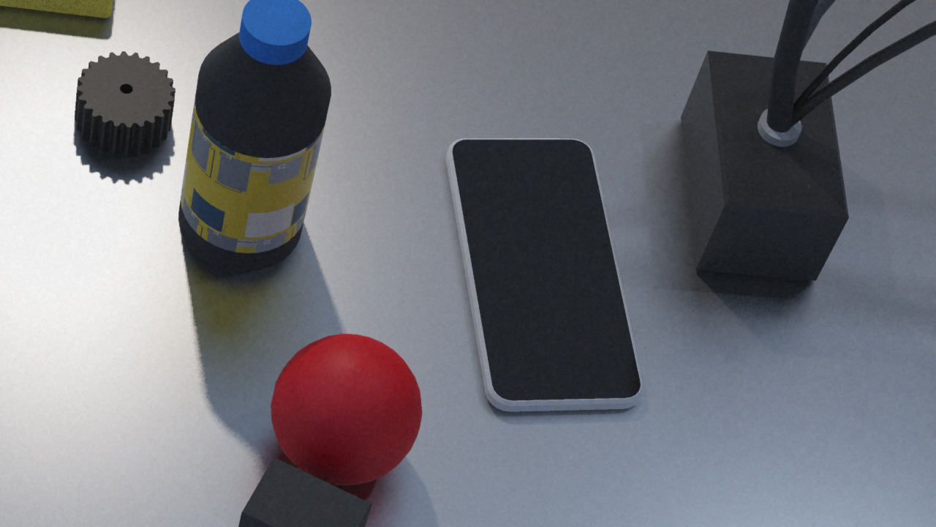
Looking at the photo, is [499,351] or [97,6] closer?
[499,351]

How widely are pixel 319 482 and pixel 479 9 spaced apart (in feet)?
1.100

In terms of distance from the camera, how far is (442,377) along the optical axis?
3.645 ft

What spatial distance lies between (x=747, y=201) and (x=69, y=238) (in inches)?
12.62

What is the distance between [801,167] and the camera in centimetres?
115.1

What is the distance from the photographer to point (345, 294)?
3.701 ft

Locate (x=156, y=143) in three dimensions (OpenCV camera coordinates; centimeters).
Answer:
(-15.1, -5.8, 115.6)

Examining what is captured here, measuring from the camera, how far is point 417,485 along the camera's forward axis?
107.5 centimetres

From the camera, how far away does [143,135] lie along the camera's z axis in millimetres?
1145

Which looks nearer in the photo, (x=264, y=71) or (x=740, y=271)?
(x=264, y=71)

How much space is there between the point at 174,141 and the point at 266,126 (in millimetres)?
133

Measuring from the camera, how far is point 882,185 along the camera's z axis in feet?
4.036

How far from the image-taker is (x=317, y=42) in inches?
47.85

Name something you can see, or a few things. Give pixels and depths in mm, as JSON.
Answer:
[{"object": "bottle", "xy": [254, 140], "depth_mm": 1045}, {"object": "phone", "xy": [542, 276], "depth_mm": 1145}]

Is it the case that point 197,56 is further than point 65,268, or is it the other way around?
point 197,56

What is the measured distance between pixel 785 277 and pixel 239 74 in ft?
1.011

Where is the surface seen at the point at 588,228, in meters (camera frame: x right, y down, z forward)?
(0.059, -0.017, 1.168)

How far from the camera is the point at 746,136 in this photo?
115.6cm
